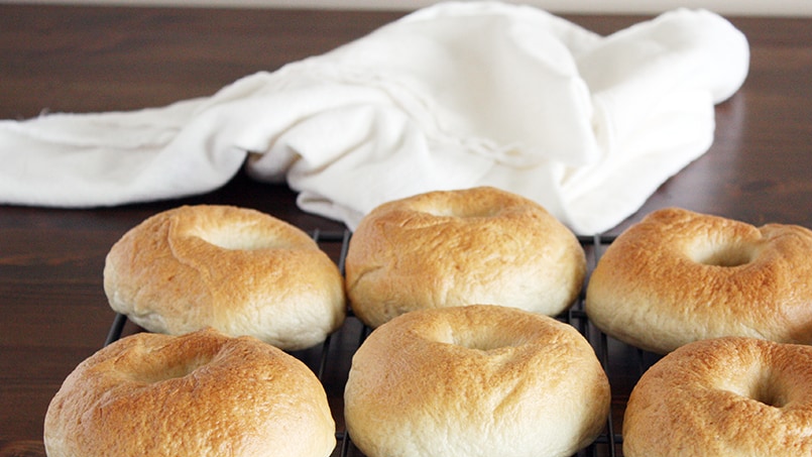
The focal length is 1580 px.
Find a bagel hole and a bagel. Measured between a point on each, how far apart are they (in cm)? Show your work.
Bagel hole: pixel (240, 237), depth: about 65.4 cm
Bagel: pixel (767, 436), depth: about 52.4 cm
Difference in the image plane: about 20.9 cm
Depth difference = 65.4 - 52.4 = 13.0 cm
Total distance = sqrt(difference in the image plane^2 + depth difference^2) = sqrt(20.9^2 + 13.0^2) = 24.6 cm
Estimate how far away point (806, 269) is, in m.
0.611
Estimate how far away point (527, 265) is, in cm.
62.5
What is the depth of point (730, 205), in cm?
75.7
